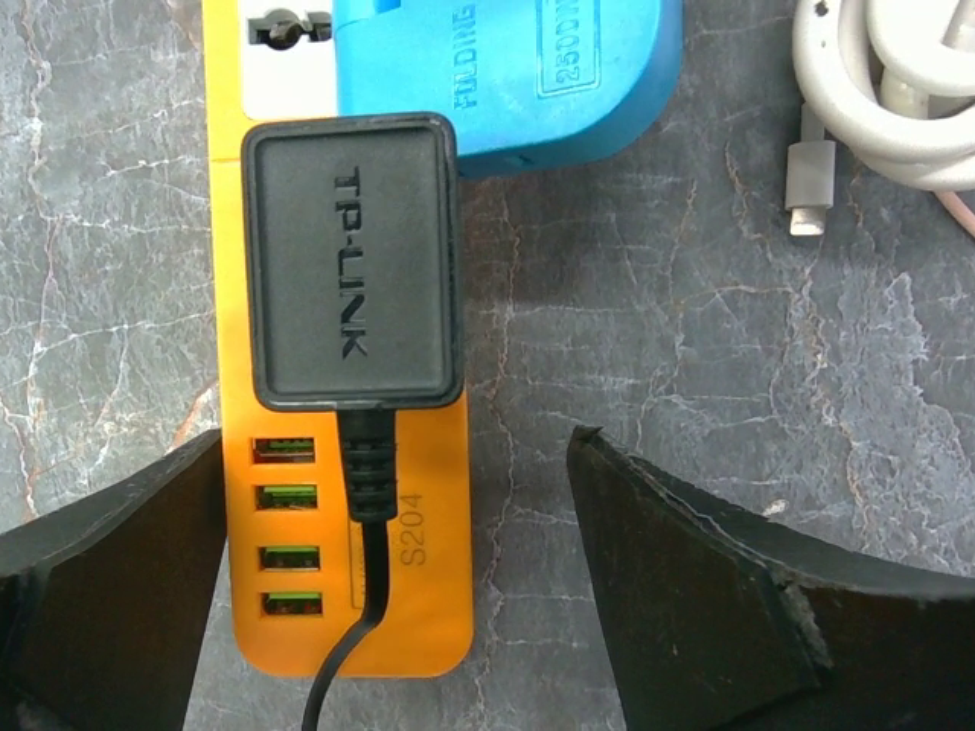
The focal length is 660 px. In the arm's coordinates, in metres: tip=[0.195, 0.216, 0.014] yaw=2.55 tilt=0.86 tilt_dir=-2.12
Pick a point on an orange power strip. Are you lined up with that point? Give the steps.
Orange power strip: pixel (291, 533)
Spot straight below the gripper: (401, 441)
Offset right in the picture ≈ -0.020 m
Offset up in the picture ≈ -0.013 m
Picture right, in the arm's axes = (cos(yaw), sin(yaw)) = (cos(2.55), sin(2.55)) = (-0.830, 0.558)
Picture up, in the arm's axes = (-sin(yaw), cos(yaw)) = (-0.558, -0.830)
Move = offset right * picture right + offset up * picture up = -0.020 * (-0.830, 0.558) + (-0.013) * (-0.558, -0.830) = (0.024, 0.000) m
Target = tip + move = (0.195, 0.216) + (0.024, 0.000) = (0.219, 0.216) m
Length of the move = sqrt(0.024^2 + 0.000^2) = 0.024 m
Lined up (within 0.02 m)? 0.024 >= 0.02, so no
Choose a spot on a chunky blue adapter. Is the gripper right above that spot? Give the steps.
Chunky blue adapter: pixel (547, 75)
Spot straight below the gripper: (401, 441)
Offset right in the picture ≈ 0.024 m
Offset up in the picture ≈ 0.061 m
Picture right, in the arm's axes = (cos(yaw), sin(yaw)) = (cos(2.55), sin(2.55)) = (-0.830, 0.558)
Picture up, in the arm's axes = (-sin(yaw), cos(yaw)) = (-0.558, -0.830)
Move = offset right * picture right + offset up * picture up = 0.024 * (-0.830, 0.558) + 0.061 * (-0.558, -0.830) = (-0.054, -0.037) m
Target = tip + move = (0.195, 0.216) + (-0.054, -0.037) = (0.141, 0.179) m
Length of the move = sqrt((-0.054)^2 + (-0.037)^2) = 0.065 m
Lined up (within 0.02 m)? 0.065 >= 0.02, so no
